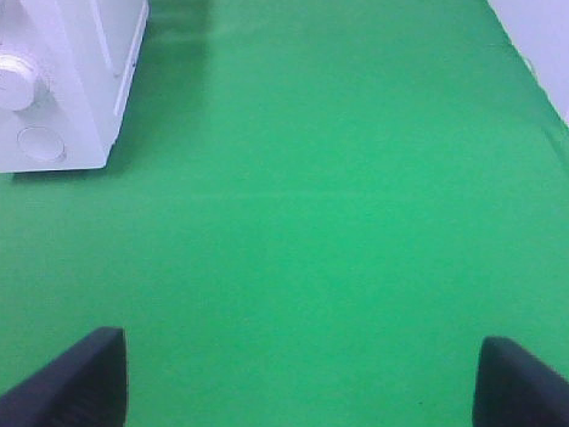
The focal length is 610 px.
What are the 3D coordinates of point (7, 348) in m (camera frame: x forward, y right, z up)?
(0.419, -0.185, -0.091)

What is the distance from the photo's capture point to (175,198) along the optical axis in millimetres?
517

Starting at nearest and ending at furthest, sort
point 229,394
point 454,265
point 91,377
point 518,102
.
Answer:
point 91,377 < point 229,394 < point 454,265 < point 518,102

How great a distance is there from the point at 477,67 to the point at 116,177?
1.268ft

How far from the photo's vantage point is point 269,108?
23.70 inches

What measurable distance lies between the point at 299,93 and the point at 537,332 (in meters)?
0.333

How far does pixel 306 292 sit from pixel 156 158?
8.04 inches

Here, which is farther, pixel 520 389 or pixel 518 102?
pixel 518 102

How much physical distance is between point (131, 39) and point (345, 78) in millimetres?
225

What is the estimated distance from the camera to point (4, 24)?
17.08 inches

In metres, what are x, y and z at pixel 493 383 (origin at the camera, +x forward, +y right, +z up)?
(0.111, 0.039, -0.031)

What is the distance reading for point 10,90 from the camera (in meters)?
0.452

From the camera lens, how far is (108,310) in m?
0.438

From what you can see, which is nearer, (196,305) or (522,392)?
(522,392)

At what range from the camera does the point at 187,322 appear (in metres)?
0.427

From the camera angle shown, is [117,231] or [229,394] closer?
[229,394]

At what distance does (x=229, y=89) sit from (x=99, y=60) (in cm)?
14.8

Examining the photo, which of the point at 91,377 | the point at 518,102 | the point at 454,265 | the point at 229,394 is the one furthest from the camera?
the point at 518,102

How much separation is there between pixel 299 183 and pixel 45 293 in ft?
0.713

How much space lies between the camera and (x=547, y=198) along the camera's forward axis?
0.501 meters

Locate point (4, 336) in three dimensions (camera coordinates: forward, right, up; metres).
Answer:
(0.426, -0.191, -0.084)

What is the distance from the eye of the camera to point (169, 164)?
1.794 ft

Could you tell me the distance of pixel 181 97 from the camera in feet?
2.031
